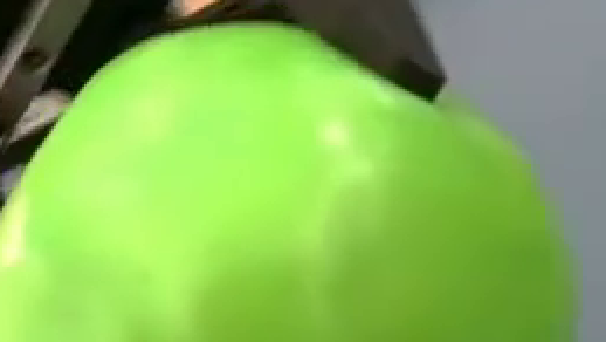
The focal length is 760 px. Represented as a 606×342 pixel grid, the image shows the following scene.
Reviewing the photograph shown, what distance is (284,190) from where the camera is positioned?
0.077 metres

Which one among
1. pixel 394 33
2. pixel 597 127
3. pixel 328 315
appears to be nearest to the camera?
pixel 328 315

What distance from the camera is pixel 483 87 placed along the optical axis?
411 millimetres

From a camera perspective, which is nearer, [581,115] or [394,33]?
[394,33]

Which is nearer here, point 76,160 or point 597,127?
point 76,160

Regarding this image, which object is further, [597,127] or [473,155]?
[597,127]

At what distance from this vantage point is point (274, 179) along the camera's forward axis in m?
0.078

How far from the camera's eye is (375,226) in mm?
78

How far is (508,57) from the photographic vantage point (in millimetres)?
427

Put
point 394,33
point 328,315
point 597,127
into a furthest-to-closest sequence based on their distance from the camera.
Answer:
point 597,127
point 394,33
point 328,315

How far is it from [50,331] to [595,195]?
278 millimetres

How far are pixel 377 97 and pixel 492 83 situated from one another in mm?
336

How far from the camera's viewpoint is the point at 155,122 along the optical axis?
0.083m

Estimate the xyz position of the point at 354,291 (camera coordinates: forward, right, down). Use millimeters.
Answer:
(76, 5, 12)

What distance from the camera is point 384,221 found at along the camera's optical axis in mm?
78

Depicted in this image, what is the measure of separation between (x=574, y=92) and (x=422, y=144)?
0.316 metres

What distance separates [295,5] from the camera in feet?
0.329

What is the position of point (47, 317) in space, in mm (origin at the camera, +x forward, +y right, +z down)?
(77, -27, 16)

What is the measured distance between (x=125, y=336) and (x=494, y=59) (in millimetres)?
381

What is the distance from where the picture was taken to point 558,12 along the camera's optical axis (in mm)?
443

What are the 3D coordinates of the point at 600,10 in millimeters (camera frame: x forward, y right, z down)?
(429, 149, -80)
